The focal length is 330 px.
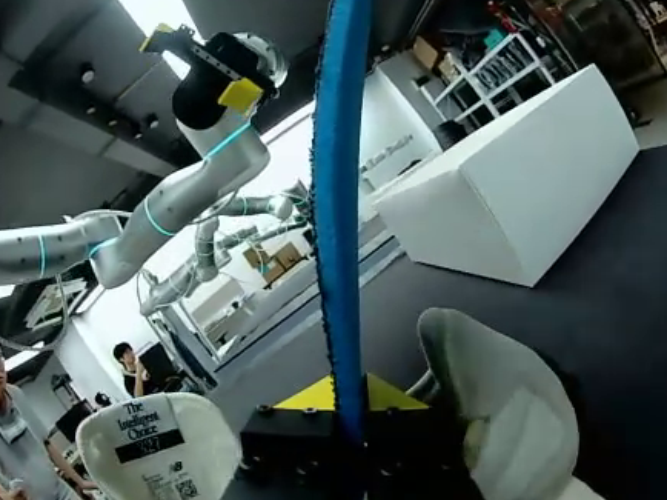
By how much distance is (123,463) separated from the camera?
99mm

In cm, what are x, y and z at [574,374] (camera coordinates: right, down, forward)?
(15.5, 8.1, 15.5)

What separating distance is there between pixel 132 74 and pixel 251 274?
3092 mm

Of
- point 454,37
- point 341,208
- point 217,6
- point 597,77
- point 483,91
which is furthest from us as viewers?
point 483,91

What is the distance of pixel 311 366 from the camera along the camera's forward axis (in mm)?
509

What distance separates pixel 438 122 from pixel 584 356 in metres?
5.068

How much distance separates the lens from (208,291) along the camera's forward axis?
14.851 ft

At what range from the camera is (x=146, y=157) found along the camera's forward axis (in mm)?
3418

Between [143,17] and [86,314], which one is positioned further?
[86,314]

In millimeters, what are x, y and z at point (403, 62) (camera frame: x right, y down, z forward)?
(1088, -3058, 4532)

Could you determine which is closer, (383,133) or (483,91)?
(483,91)

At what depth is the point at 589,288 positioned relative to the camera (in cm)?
20.6

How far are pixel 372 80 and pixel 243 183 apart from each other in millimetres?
4913

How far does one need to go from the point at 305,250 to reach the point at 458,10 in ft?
11.860

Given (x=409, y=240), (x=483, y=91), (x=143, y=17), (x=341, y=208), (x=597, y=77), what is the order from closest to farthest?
1. (x=341, y=208)
2. (x=597, y=77)
3. (x=409, y=240)
4. (x=143, y=17)
5. (x=483, y=91)

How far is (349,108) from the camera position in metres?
0.064

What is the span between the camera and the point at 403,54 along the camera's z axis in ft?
14.813

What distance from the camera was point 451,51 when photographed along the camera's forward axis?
124.39 inches

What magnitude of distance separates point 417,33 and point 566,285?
16.821 ft

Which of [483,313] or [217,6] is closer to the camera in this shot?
[483,313]

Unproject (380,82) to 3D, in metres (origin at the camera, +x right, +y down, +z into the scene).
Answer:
(0.710, -2.674, 4.620)

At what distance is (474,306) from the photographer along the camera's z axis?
32.7 centimetres

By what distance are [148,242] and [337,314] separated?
1.984 ft
